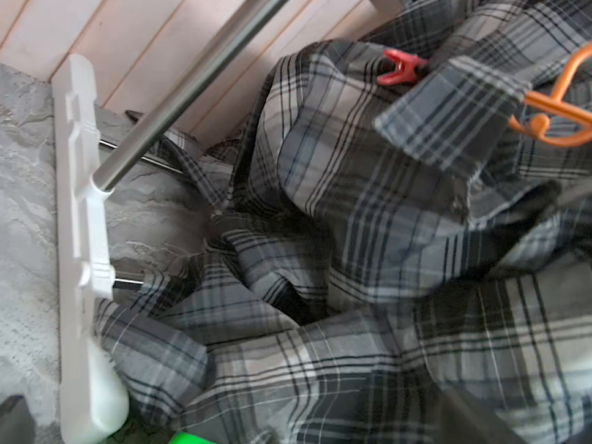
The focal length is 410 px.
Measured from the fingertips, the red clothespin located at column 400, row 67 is 0.31 meters away.
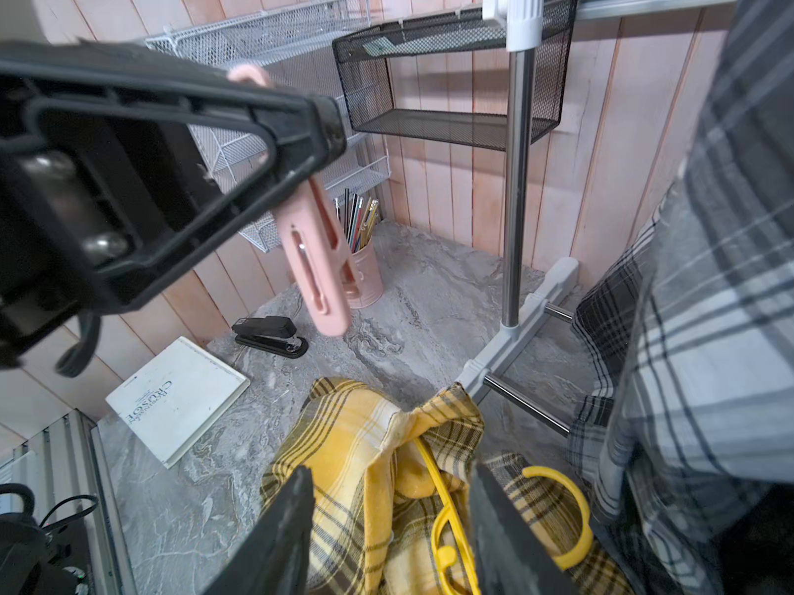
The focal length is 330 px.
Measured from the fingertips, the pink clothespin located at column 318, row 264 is 0.07 meters away.
